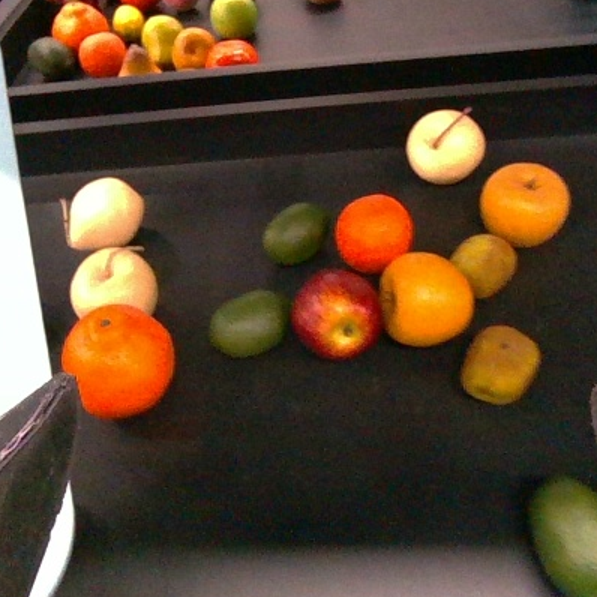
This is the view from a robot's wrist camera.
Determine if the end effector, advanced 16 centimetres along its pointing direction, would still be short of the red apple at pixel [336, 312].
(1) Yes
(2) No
1
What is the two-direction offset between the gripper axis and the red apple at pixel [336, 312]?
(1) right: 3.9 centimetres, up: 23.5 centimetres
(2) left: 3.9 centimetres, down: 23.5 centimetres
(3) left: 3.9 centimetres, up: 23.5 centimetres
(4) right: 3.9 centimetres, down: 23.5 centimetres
4
